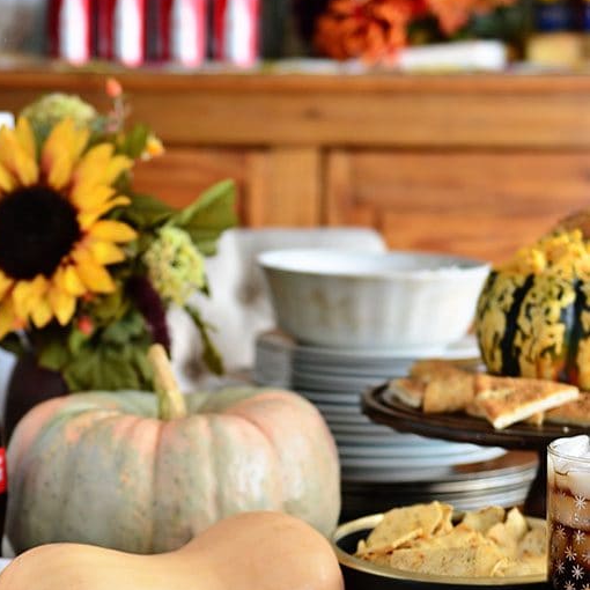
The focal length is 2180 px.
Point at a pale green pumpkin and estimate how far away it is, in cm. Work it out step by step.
Position in the image: (166, 465)
Endpoints: (8, 477), (334, 451)
Apparent size = √((334 - 8)² + (477 - 451)²) = 327 px
True size ≈ 25.0 cm
Distance = focal length · true size / apparent size = 2180 · 25.0 / 327 = 166.7 cm
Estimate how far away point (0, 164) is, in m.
1.81
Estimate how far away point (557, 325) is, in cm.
169.6
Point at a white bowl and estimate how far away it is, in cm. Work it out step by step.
Position in the image: (374, 296)
Endpoints: (270, 289), (476, 301)
Apparent size = √((476 - 270)² + (301 - 289)²) = 206 px
True size ≈ 18.4 cm
Distance = focal length · true size / apparent size = 2180 · 18.4 / 206 = 194.7 cm
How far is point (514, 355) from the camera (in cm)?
172.4
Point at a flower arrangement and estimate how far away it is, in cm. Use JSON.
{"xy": [65, 242], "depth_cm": 179.5}
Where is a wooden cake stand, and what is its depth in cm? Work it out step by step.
Position in the image: (471, 435)
Endpoints: (362, 398), (545, 458)
Apparent size = √((545 - 362)² + (458 - 398)²) = 193 px
True size ≈ 14.5 cm
Distance = focal length · true size / apparent size = 2180 · 14.5 / 193 = 163.8 cm
